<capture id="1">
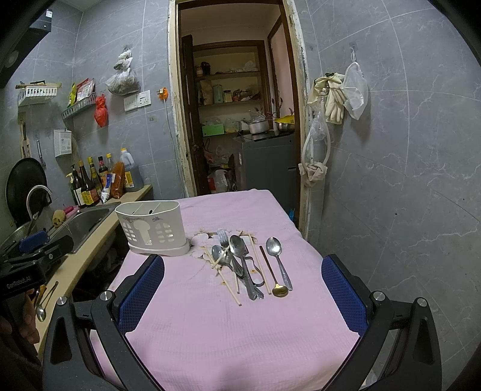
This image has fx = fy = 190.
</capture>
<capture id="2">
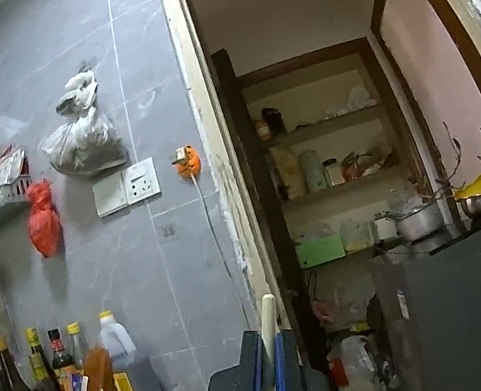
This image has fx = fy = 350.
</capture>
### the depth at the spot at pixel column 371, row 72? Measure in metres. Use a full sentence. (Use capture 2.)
From the lens, the spot at pixel column 371, row 72 is about 1.899m away.

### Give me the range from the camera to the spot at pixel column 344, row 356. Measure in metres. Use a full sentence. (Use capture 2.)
The distance between the lens and the spot at pixel column 344, row 356 is 1.439m.

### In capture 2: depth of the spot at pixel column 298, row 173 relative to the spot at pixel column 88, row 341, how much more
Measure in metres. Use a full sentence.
How much farther the spot at pixel column 298, row 173 is than the spot at pixel column 88, row 341 from the camera: 1.253m.

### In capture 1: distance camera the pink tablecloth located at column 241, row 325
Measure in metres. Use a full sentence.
The distance between the lens and the pink tablecloth located at column 241, row 325 is 0.254m.

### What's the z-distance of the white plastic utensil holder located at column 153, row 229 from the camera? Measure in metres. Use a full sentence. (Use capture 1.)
The scene depth at the white plastic utensil holder located at column 153, row 229 is 0.399m.

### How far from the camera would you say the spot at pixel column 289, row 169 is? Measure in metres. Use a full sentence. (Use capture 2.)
The photo places the spot at pixel column 289, row 169 at a depth of 2.016m.

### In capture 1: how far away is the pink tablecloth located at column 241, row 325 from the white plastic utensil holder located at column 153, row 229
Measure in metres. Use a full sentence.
The vector from the white plastic utensil holder located at column 153, row 229 to the pink tablecloth located at column 241, row 325 has a length of 0.286m.

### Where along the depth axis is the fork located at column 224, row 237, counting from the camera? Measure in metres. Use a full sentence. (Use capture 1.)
The fork located at column 224, row 237 appears at a camera distance of 0.487m.

